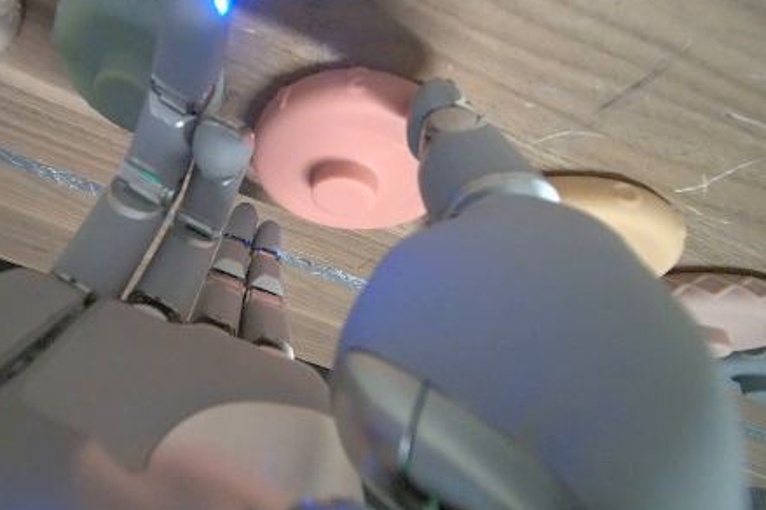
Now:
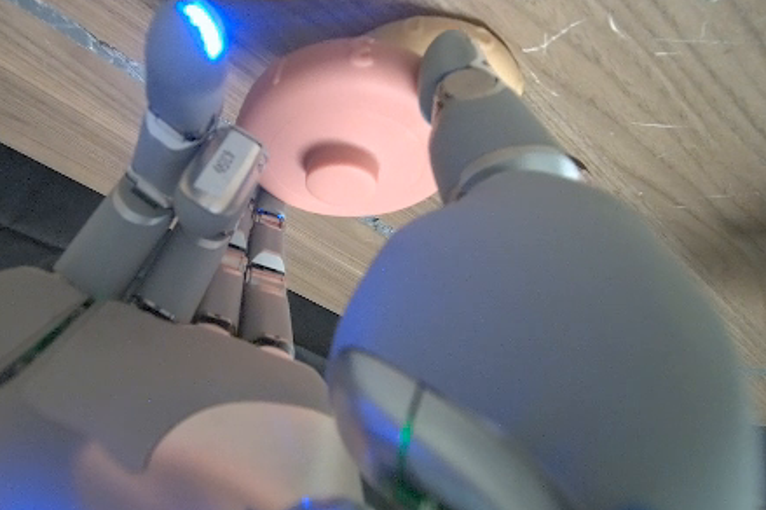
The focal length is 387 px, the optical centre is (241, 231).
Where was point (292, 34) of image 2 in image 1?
hidden
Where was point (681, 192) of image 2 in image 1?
out of view
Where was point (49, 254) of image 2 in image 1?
hidden
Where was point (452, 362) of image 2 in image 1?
on the gripper
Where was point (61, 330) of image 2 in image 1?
on the gripper
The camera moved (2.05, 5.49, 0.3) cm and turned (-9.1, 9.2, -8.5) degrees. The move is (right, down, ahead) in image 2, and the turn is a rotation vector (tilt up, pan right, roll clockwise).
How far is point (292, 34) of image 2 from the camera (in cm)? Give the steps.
Same point in image 1: hidden, so can't triangulate
Depth by eye ≈ 19.4 cm
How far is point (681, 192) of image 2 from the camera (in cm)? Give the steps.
Same point in image 1: out of view, so can't triangulate
Depth by eye ≈ 20.6 cm
